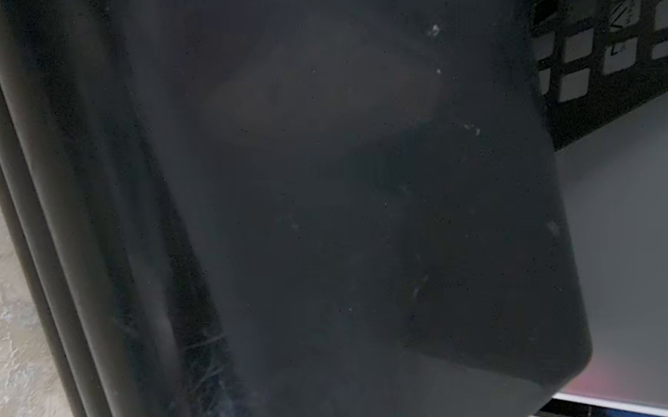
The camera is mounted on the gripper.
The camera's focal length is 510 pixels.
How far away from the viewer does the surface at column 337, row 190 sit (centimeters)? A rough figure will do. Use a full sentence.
The surface at column 337, row 190 lies at roughly 16 cm from the camera.
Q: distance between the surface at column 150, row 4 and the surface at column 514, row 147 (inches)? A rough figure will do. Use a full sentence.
The surface at column 514, row 147 lies at a distance from the surface at column 150, row 4 of about 6 in.
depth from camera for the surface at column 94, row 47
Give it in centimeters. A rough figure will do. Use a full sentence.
Relative to the camera, the surface at column 94, row 47 sits at a depth of 12 cm.
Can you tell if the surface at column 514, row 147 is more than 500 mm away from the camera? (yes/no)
No
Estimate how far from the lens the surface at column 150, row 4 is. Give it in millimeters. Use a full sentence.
The surface at column 150, row 4 has a depth from the camera of 130 mm.
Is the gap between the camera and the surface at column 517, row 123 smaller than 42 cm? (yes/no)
Yes
